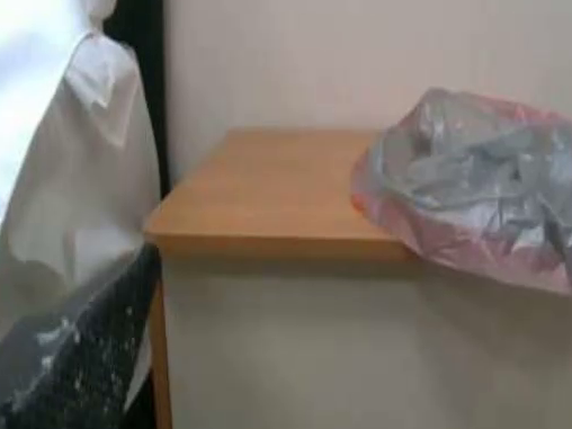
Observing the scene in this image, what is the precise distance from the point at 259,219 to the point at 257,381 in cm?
10.6

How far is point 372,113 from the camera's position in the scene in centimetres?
72.1

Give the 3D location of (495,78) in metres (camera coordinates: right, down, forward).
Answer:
(0.274, -0.133, 0.686)

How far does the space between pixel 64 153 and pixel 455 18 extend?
0.47 m

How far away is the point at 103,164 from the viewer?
0.52m

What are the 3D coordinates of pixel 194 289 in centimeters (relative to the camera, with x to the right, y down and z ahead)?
(-7.4, 4.7, 46.0)

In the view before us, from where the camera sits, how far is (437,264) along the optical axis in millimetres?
425

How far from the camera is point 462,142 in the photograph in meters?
0.46

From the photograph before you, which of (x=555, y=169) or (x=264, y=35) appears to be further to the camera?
(x=264, y=35)

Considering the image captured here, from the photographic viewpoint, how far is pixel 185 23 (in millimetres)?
734

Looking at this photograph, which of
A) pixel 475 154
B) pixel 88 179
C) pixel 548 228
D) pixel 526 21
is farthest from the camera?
pixel 526 21

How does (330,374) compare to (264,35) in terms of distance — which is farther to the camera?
(264,35)

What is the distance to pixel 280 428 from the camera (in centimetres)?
48.4

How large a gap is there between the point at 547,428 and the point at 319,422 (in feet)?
0.64

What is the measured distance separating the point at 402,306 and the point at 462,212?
0.286 ft

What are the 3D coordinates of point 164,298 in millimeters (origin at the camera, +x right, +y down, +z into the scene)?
(-99, 53, 468)

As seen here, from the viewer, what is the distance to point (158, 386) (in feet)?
1.60

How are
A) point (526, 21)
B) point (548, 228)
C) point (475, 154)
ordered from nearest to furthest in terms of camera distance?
1. point (548, 228)
2. point (475, 154)
3. point (526, 21)

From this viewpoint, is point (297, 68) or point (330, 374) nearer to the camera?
point (330, 374)

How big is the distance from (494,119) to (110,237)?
35.3 cm

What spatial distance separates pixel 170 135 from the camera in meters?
0.77

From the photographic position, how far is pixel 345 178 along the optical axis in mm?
545

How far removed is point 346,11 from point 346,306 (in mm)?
359
